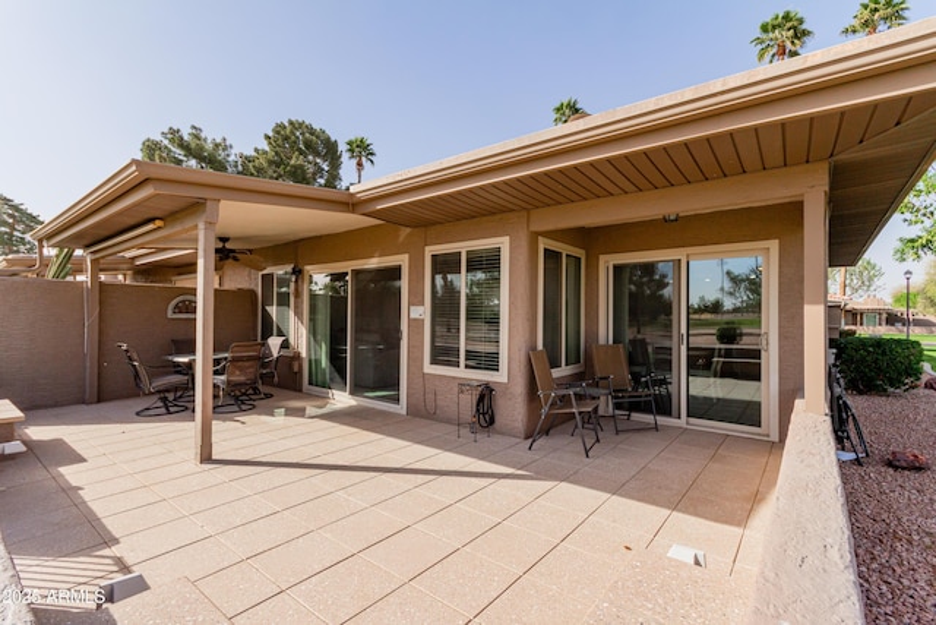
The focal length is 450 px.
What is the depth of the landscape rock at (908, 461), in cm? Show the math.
Opposite edges: (885, 460), (929, 463)
Actual size ≈ 39.0 cm
Apparent size = √((929 - 885)² + (463 - 460)²) = 44 px
Distance = focal length · actual size / apparent size = 450 · 39.0 / 44 = 398.9 cm
